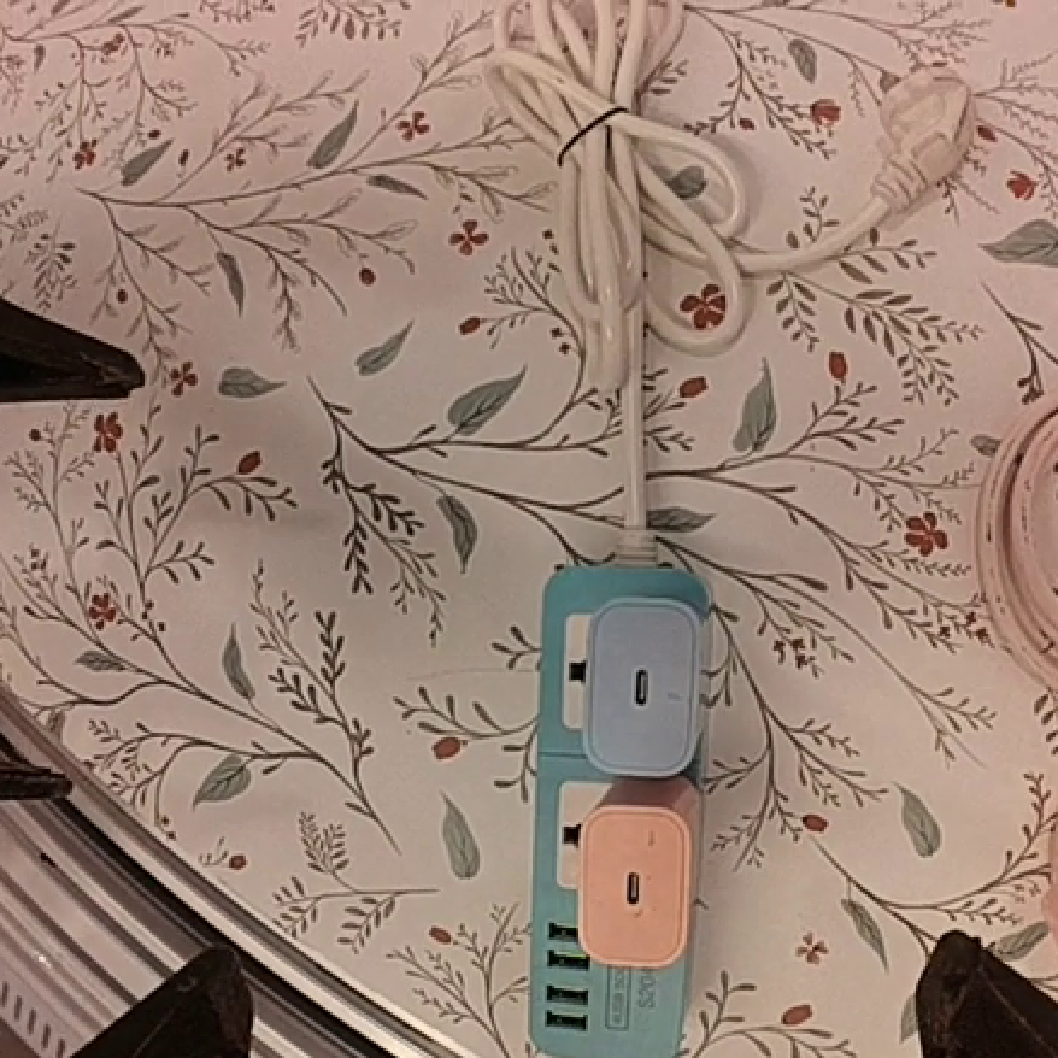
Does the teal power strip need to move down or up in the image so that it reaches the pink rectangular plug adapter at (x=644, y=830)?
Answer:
up
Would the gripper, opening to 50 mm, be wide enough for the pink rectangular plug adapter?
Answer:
yes
